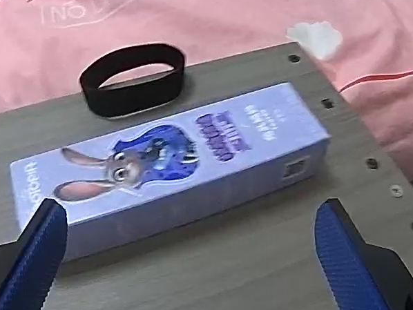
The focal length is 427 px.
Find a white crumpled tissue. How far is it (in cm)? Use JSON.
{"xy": [317, 36], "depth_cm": 44.9}
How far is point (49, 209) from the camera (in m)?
0.107
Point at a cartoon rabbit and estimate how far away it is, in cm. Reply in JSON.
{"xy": [171, 162], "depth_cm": 19.1}
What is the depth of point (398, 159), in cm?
43.3
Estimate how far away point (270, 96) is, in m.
0.219
